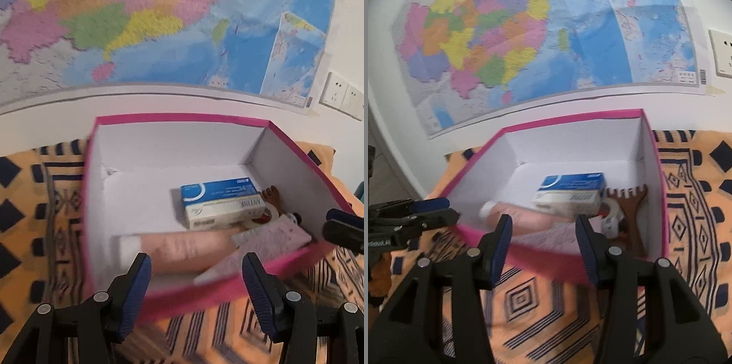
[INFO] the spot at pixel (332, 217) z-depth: 16.4 centimeters
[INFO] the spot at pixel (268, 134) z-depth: 34.1 centimeters
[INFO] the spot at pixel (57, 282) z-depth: 18.5 centimeters
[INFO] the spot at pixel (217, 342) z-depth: 15.9 centimeters
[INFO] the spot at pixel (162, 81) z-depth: 29.3 centimeters
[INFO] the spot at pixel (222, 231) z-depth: 25.0 centimeters
